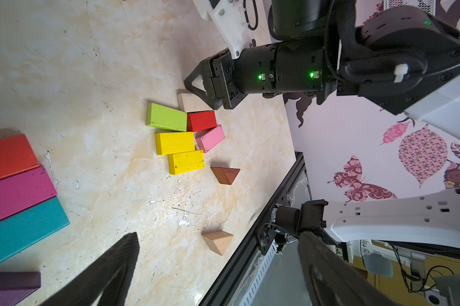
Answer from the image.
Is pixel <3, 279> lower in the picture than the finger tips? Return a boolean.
True.

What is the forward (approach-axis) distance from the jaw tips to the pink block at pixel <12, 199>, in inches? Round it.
2 inches.

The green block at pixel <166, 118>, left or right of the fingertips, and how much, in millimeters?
My estimate is 73 millimeters to the left.

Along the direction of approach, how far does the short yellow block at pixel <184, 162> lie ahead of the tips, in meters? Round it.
Looks like 0.17 meters.

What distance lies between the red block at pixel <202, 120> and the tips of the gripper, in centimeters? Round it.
Roughly 23 centimeters.

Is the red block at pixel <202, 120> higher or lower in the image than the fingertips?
The red block at pixel <202, 120> is higher in the image.

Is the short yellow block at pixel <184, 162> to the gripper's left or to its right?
Left, judging by the image.

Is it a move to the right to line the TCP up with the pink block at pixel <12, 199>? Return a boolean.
false

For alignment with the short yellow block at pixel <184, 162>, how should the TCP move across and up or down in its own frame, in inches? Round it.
Shift 2 inches to the left and 2 inches down.

